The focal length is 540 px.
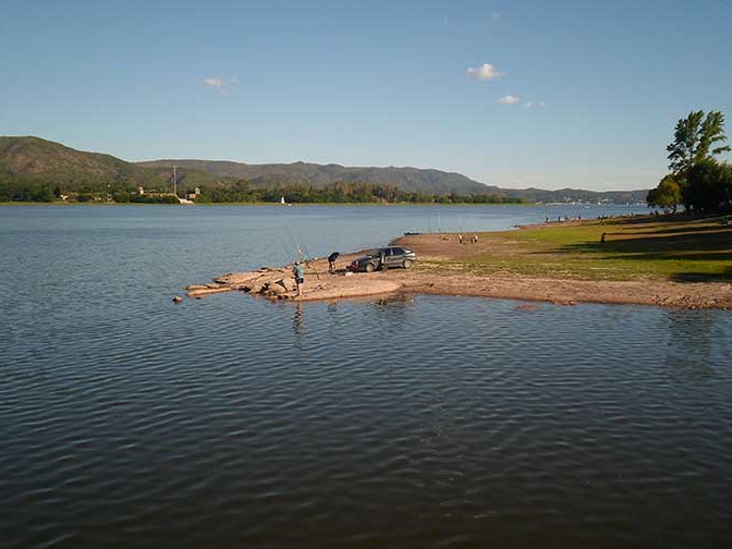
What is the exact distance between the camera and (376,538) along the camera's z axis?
35.0 ft

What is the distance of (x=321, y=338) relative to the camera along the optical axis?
26.6 meters

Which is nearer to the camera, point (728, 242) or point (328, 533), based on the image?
point (328, 533)

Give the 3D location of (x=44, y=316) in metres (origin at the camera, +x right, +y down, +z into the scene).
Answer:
(-18.69, 2.44, 31.71)

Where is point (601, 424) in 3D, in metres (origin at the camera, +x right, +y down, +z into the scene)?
(7.02, 4.46, 16.05)

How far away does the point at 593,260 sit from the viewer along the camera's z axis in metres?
51.7

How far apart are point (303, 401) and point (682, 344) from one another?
700 inches

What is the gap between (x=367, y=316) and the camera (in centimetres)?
3152

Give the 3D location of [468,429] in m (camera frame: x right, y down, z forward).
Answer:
(2.99, 4.51, 15.72)

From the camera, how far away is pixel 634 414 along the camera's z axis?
1675 centimetres

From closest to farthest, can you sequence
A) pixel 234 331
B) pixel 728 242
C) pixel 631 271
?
pixel 234 331, pixel 631 271, pixel 728 242

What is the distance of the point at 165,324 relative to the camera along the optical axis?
2998 centimetres

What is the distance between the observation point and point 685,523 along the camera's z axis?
11.1m

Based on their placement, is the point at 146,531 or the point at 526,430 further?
the point at 526,430

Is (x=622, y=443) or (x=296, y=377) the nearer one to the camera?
(x=622, y=443)

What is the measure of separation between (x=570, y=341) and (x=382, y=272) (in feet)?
80.4

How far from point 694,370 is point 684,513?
37.4ft

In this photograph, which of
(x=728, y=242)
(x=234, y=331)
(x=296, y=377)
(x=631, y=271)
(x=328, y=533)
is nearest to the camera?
(x=328, y=533)

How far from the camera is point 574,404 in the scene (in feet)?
57.6

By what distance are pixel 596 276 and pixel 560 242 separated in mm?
31850

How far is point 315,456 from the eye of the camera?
46.4ft

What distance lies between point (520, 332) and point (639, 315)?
8795 millimetres

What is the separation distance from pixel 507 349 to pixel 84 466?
16.9 meters
